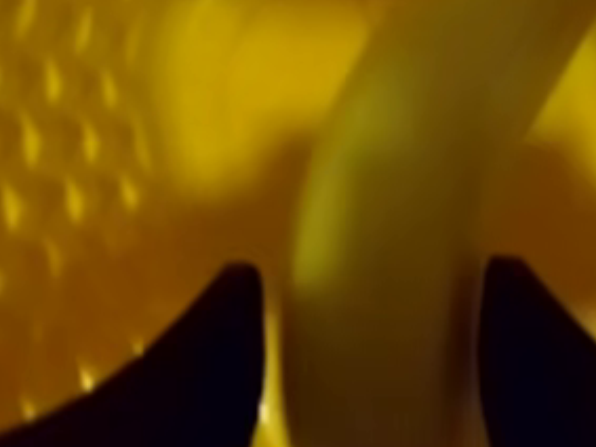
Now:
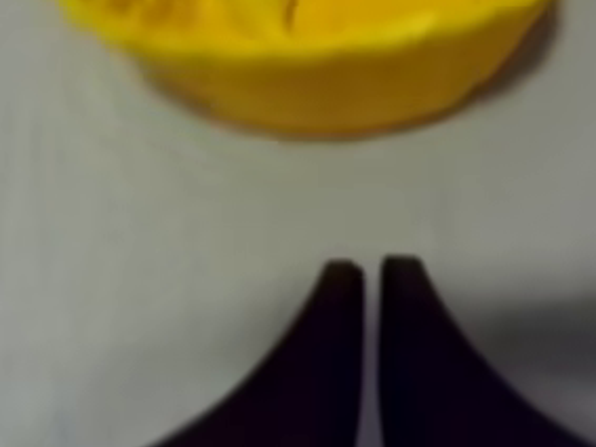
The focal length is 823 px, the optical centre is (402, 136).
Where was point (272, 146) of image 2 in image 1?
out of view
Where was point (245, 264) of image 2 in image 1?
out of view
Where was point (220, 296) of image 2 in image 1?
out of view
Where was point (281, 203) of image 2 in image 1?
out of view
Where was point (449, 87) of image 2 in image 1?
out of view
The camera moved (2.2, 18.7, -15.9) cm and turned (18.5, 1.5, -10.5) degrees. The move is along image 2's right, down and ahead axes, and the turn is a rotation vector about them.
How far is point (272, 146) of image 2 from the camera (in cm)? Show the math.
Same point in image 1: out of view, so can't triangulate
Depth ≈ 32.8 cm
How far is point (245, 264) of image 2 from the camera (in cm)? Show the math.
Same point in image 1: out of view, so can't triangulate
Depth ≈ 31.0 cm
